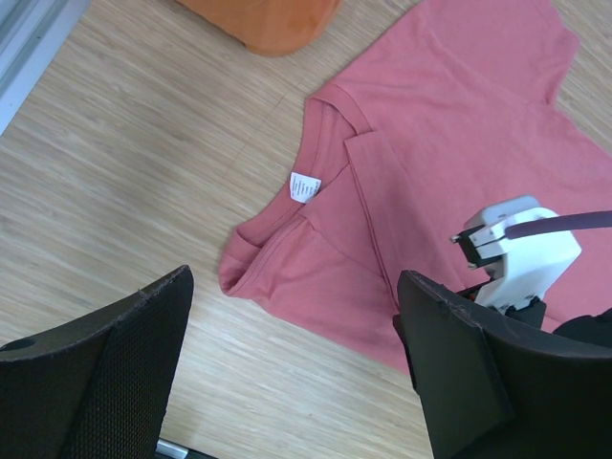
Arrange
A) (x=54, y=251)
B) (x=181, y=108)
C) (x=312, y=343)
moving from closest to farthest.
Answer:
(x=54, y=251)
(x=181, y=108)
(x=312, y=343)

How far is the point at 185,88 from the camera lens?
0.340 m

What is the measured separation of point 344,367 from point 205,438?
146mm

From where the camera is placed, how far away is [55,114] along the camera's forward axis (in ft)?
1.016

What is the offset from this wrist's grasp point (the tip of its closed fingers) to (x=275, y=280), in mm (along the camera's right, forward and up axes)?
(-26, 202, -28)

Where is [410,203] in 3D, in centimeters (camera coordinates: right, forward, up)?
(11.0, 39.9, 3.0)

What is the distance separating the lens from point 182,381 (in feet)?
1.097

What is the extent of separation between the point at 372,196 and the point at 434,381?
0.945 feet

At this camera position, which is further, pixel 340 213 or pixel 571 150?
pixel 571 150

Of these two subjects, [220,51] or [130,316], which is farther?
[220,51]

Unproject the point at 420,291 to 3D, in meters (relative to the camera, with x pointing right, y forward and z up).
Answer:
(0.038, 0.125, -0.020)

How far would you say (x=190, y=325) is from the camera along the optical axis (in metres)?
0.337

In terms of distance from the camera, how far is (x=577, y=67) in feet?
1.554

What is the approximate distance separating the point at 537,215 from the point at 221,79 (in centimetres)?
28.4

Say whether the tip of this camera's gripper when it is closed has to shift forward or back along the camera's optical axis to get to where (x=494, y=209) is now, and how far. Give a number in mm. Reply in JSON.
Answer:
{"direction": "forward", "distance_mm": 65}

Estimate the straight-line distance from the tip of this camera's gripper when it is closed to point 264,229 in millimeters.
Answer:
211

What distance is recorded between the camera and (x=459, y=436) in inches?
3.76

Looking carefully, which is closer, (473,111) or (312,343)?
(312,343)

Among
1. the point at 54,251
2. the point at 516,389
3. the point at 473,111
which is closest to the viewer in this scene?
the point at 516,389

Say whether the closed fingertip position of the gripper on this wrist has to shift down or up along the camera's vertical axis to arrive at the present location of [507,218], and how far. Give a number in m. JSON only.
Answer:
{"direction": "up", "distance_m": 0.026}

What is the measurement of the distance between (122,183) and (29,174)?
7.1 cm

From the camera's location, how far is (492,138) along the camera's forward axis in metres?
0.431

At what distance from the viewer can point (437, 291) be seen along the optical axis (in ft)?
0.389

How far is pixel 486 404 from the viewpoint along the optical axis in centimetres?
8.2

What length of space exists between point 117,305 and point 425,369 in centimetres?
9.6

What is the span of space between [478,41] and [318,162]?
0.811 feet

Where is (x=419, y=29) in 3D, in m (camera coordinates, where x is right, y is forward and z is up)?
(0.123, 0.407, 0.221)
